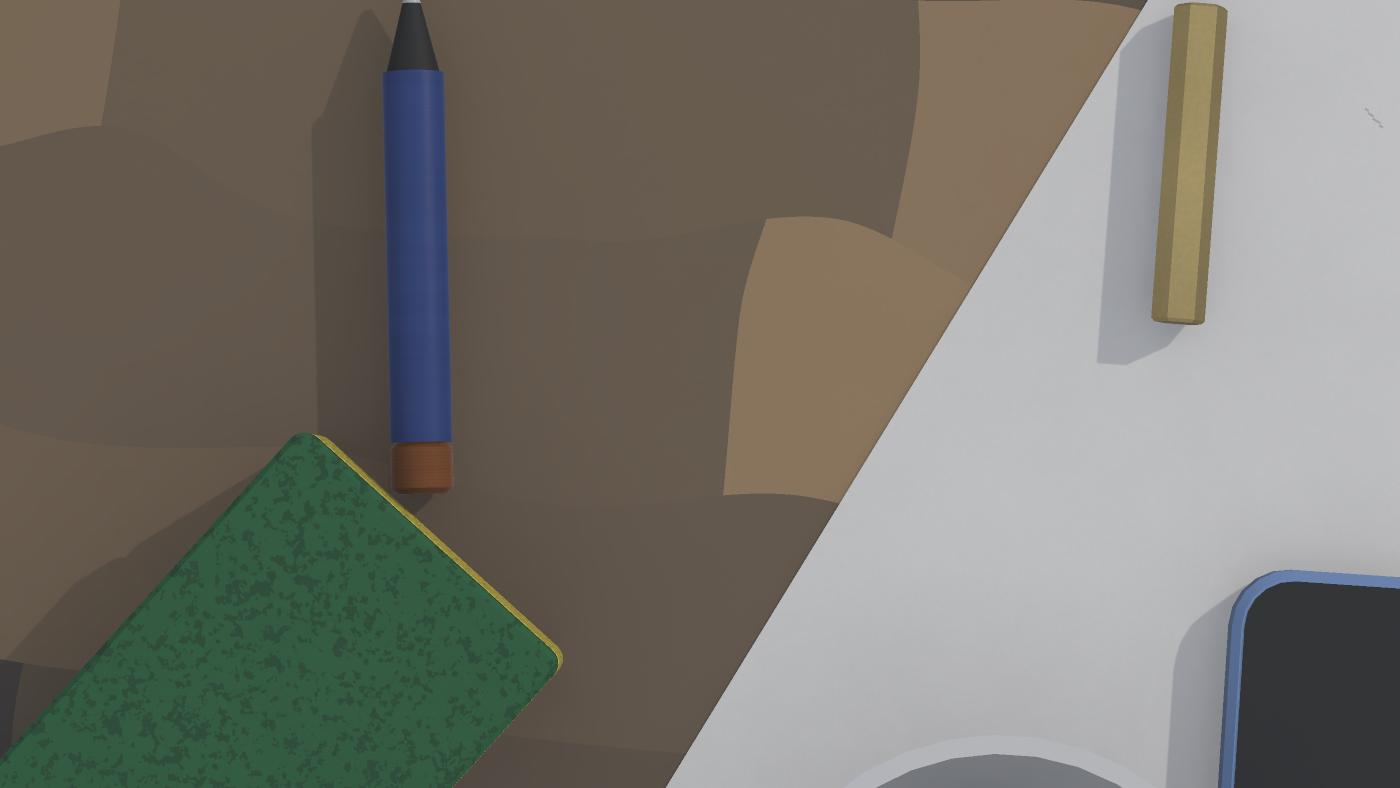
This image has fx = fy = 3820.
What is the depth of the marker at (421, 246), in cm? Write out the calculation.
True size ≈ 1.1 cm
Opposite edges: (386, 247), (447, 246)
Size in pixels = √((447 - 386)² + (247 - 246)²) = 61 px
Depth = focal length · true size / size in pixels = 3820 · 1.1 / 61 = 68.9 cm
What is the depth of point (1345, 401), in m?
0.689
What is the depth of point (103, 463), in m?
0.690
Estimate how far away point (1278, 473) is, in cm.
68.9
